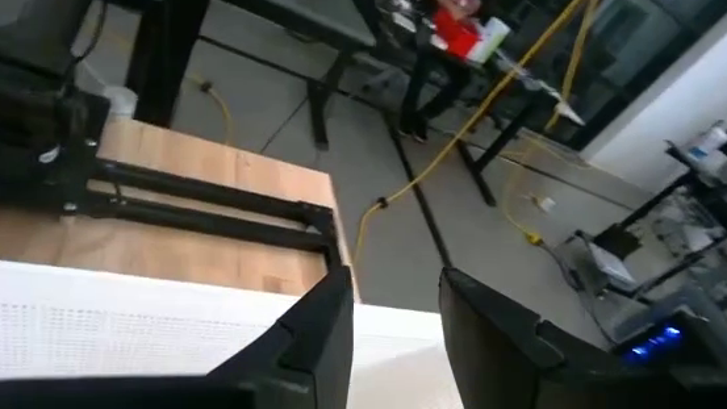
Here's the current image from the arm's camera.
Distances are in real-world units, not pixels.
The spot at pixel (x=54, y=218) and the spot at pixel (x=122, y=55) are 1.87 metres apart.
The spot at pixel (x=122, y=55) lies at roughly 1.97 metres from the camera.
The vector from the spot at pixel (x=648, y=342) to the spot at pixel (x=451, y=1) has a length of 2.16 metres.
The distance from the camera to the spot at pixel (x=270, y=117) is 2.26 metres.
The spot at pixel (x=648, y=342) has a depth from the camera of 2.36 metres.
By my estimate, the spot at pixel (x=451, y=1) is 2.25 metres from the camera.
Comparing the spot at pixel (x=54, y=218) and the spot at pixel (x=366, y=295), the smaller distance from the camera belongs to the spot at pixel (x=54, y=218).
